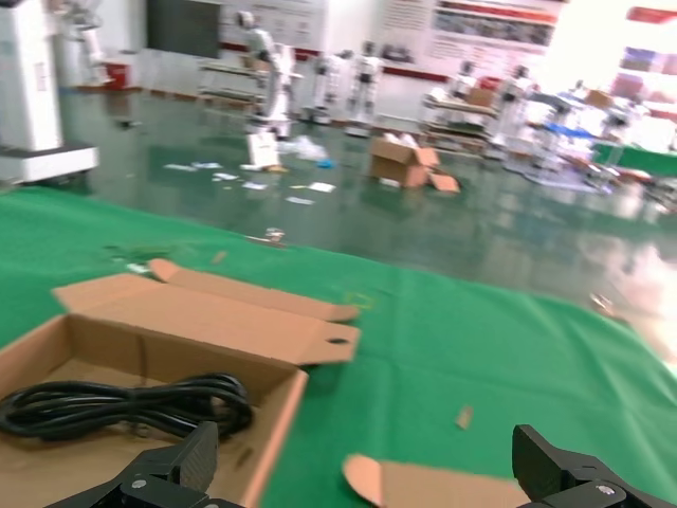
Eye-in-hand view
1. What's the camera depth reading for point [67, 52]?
492 cm
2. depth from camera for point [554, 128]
488 cm
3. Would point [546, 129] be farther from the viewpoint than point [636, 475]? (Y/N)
Y
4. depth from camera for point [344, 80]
564 cm
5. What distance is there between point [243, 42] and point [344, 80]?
144 cm
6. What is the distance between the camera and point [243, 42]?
555 cm
